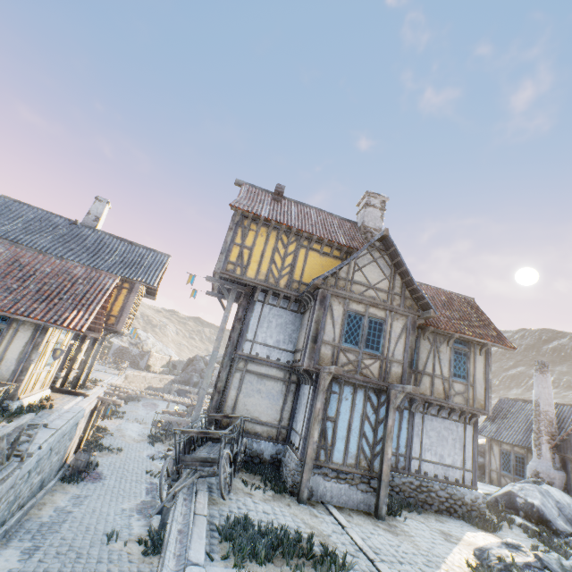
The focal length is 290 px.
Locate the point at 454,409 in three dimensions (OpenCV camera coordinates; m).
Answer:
(7.17, 5.26, 12.16)

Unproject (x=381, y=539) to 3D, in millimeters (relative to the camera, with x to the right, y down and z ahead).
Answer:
(2556, 6804, 7680)

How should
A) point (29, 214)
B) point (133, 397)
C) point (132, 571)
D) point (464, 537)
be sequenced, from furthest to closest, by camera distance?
point (133, 397) > point (29, 214) > point (464, 537) > point (132, 571)

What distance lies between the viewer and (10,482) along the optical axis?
636cm

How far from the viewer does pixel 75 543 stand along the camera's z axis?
7930 mm

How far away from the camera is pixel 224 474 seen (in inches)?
310

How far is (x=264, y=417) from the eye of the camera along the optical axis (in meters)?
11.6

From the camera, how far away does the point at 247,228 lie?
12.8 meters

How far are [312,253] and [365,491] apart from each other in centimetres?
935

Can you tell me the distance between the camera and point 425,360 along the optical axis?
40.4 ft

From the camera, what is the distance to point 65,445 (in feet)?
40.6

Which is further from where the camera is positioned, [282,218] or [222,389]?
[282,218]

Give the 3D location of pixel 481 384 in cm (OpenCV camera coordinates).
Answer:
(851, 431, 1247)

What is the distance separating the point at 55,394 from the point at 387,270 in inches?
703

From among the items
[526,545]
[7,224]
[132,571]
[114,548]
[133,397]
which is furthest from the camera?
[133,397]

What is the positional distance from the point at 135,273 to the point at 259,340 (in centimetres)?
1077

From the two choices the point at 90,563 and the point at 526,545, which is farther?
the point at 526,545

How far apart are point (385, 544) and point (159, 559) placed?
593 centimetres

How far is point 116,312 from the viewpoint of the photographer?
17141 millimetres

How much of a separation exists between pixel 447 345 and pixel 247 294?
920 centimetres

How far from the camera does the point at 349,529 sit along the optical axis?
25.1 feet

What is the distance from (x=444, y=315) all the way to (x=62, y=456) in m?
18.3

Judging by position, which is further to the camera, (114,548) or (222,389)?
(222,389)
